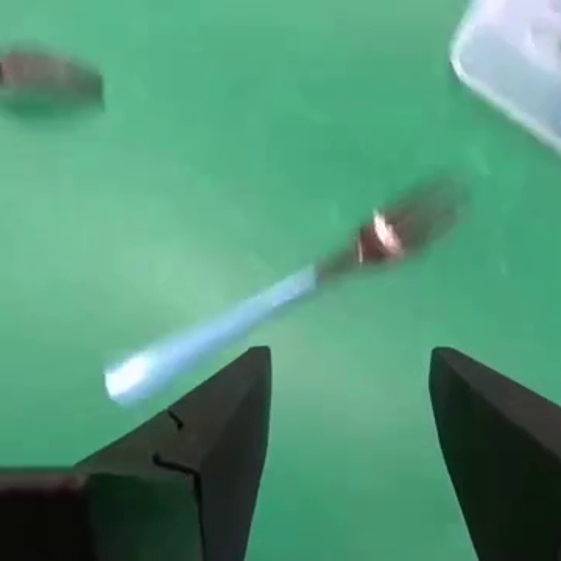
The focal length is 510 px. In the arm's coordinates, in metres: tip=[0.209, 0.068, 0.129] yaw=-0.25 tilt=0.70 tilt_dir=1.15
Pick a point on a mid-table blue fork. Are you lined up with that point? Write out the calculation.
Mid-table blue fork: at (265, 296)
Going straight down, the gripper lands at: (286, 415)
Error right in the image ≈ -0.011 m
Error up in the image ≈ 0.058 m
Image right, in the arm's axes = (cos(yaw), sin(yaw)) = (cos(-0.25), sin(-0.25)) = (0.969, -0.247)
Image up, in the arm's axes = (-sin(yaw), cos(yaw)) = (0.247, 0.969)
Move = error right * image right + error up * image up = -0.011 * (0.969, -0.247) + 0.058 * (0.247, 0.969) = (0.004, 0.059) m
Target = tip + move = (0.209, 0.068) + (0.004, 0.059) = (0.213, 0.127) m
Distance to move = sqrt(0.004^2 + 0.059^2) = 0.059 m
Lined up (within 0.02 m)? 0.059 >= 0.02, so no
